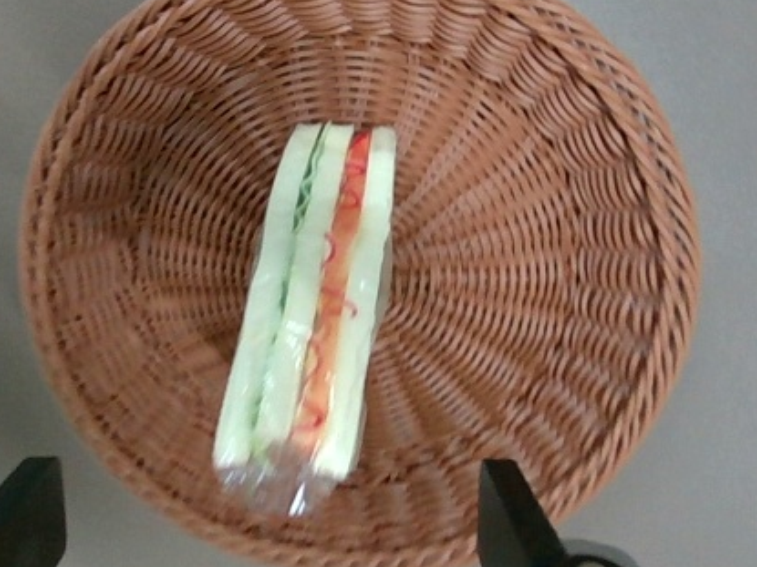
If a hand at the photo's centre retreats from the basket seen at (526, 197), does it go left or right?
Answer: left
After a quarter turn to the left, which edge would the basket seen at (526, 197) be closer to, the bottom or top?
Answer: top
